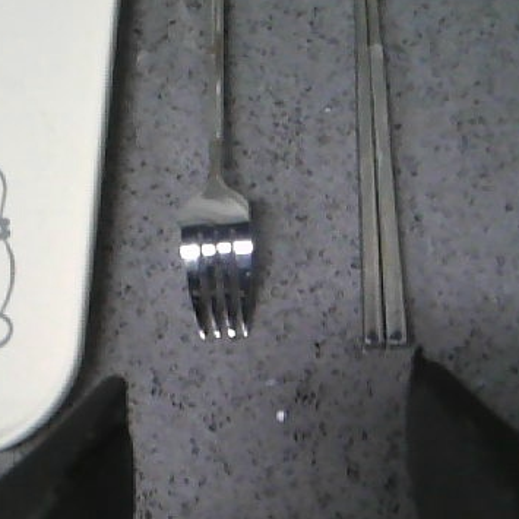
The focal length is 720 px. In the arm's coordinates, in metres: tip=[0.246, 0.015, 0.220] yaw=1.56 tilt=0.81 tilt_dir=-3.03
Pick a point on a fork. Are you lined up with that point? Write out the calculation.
Fork: pixel (217, 247)
Where the gripper would land if it went straight down: (320, 489)
Gap right in the image ≈ -0.030 m
Gap up in the image ≈ 0.074 m
Image right, in the arm's axes = (cos(yaw), sin(yaw)) = (cos(1.56), sin(1.56)) = (0.011, 1.000)
Image up, in the arm's axes = (-sin(yaw), cos(yaw)) = (-1.000, 0.011)
Move = gap right × image right + gap up × image up = -0.030 × (0.011, 1.000) + 0.074 × (-1.000, 0.011) = (-0.074, -0.029) m
New position = tip + move = (0.246, 0.015) + (-0.074, -0.029) = (0.172, -0.014) m
Length of the move = √((-0.074)² + (-0.029)²) = 0.079 m
Lined up (within 0.02 m)? 0.079 ≥ 0.02, so no
